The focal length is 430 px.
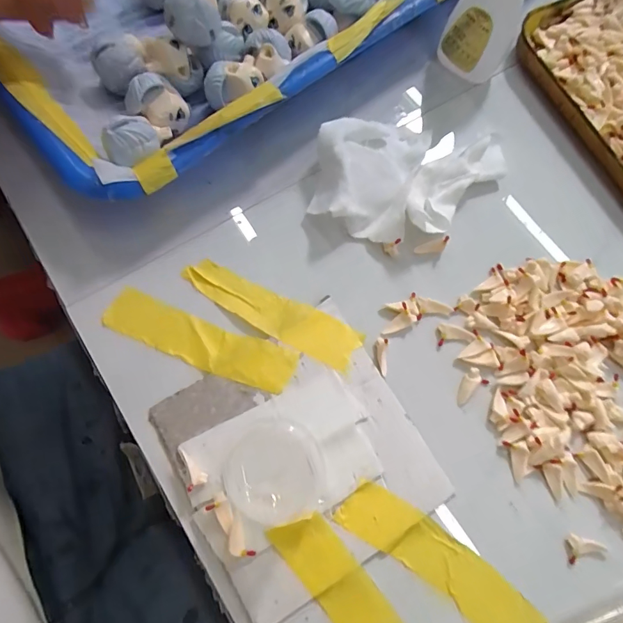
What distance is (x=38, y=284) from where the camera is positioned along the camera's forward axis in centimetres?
75.9

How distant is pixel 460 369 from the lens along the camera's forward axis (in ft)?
0.626

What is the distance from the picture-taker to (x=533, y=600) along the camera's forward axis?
164 mm

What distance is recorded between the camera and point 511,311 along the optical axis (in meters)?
0.192

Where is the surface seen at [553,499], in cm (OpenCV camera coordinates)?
(9.9, 7.7, 17.6)

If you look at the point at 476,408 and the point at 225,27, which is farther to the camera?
the point at 225,27

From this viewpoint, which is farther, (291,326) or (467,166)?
(467,166)

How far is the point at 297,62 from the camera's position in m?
0.202

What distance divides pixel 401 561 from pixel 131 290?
6.23 inches

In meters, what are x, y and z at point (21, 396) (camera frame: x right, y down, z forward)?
(-0.234, 0.069, 0.348)

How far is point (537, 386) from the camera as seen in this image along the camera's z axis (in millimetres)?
184

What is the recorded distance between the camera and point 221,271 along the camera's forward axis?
0.197m

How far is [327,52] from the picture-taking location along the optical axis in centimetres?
20.0

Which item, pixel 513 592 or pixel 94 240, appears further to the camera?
pixel 94 240

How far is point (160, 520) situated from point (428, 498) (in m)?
0.262

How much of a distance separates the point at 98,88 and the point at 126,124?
5.5 centimetres

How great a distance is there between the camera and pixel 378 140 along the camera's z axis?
222 mm

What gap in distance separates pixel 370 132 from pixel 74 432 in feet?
0.964

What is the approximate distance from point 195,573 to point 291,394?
209mm

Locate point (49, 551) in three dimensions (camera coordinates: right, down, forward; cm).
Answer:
(-16.8, 15.4, 27.6)

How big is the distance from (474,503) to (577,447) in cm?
5.2
